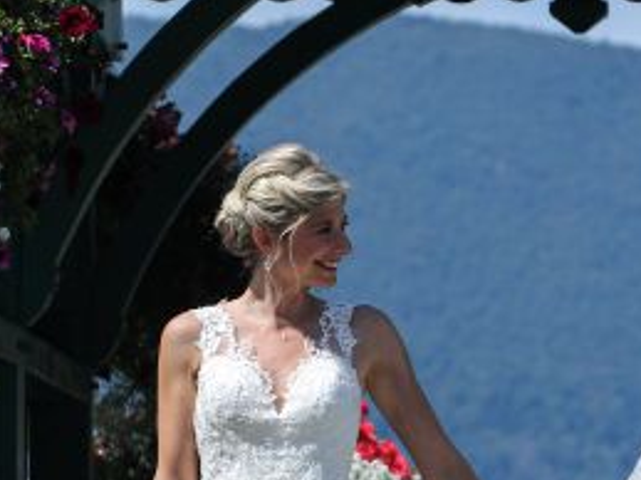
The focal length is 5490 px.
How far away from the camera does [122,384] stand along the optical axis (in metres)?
27.5

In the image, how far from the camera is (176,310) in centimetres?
2618

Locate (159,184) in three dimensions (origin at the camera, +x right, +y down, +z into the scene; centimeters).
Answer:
(-71, -24, 2415)

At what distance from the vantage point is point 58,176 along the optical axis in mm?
19961

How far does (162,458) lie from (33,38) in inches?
122

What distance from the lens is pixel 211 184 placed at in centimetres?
2632

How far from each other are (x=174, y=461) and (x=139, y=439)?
1375cm

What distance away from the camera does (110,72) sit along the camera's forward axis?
73.2 feet

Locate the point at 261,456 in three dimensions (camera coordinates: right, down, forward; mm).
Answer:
(-134, 489, 12416)

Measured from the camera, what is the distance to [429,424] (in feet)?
41.4

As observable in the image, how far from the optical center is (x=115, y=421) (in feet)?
87.7

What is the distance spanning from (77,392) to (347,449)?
1076 centimetres

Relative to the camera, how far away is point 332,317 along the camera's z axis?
1262 cm

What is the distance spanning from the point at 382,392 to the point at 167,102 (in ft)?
41.3

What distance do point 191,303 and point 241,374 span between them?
13632mm

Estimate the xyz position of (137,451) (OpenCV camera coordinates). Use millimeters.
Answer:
(-872, 1008, 26223)

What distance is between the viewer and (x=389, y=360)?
495 inches
